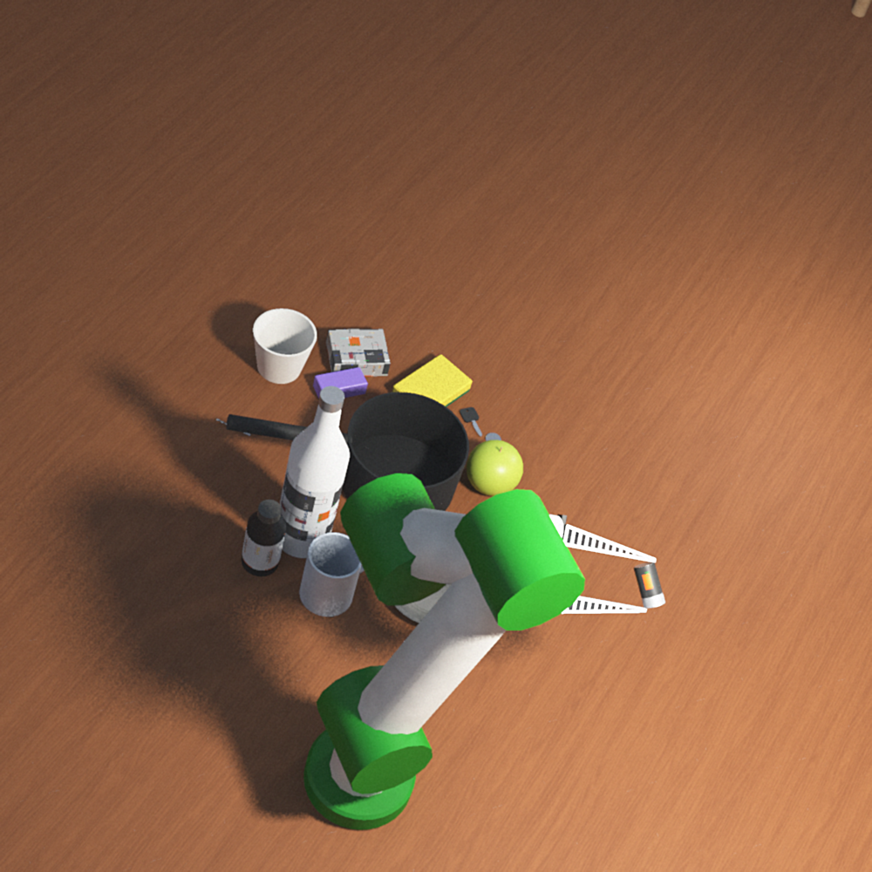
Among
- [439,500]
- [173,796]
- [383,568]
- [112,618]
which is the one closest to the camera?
[383,568]

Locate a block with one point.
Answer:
(344, 380)

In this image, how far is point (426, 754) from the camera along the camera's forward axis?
2.04 m

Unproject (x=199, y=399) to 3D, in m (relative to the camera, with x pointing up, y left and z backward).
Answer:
(0.052, 0.340, -2.491)

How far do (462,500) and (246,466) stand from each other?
309 mm

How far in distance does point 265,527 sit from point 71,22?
1152 millimetres

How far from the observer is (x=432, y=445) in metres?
2.50

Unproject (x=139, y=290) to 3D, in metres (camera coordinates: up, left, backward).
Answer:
(0.217, 0.443, -2.600)

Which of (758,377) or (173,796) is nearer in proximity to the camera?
(173,796)

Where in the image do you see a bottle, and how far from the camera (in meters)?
[263, 540], 2.257 meters

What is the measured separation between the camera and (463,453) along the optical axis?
242.3cm

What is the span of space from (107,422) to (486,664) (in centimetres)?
63.1

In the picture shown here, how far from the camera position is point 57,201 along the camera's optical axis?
268.3 centimetres

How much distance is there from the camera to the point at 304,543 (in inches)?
91.60

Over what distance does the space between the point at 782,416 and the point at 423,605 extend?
702mm

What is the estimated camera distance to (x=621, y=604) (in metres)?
2.05

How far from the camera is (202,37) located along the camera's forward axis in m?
2.99

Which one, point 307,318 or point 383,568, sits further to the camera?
point 307,318

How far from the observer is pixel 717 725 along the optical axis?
230.8 cm
